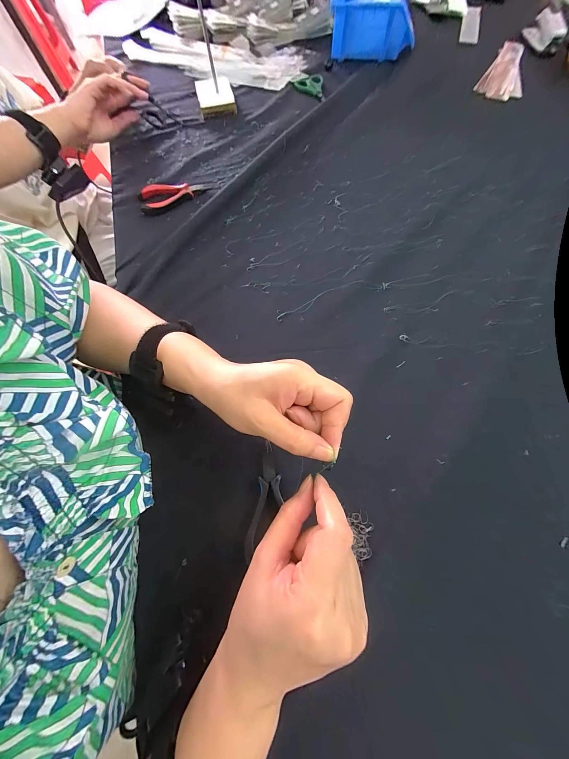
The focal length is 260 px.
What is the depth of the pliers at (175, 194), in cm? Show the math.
Opposite edges: (141, 189), (212, 187)
True span across the view ≈ 11.6 cm
Span in pixels = √((212 - 141)² + (189 - 187)²) = 71 px
Distance = focal length · true span / span in pixels = 260 · 11.6 / 71 = 42.5 cm
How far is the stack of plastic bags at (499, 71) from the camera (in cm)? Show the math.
Opposite edges: (505, 42), (505, 102)
True span across the view ≈ 12.7 cm
Span in pixels = 102 - 42 = 60 px
Distance = focal length · true span / span in pixels = 260 · 12.7 / 60 = 55.0 cm
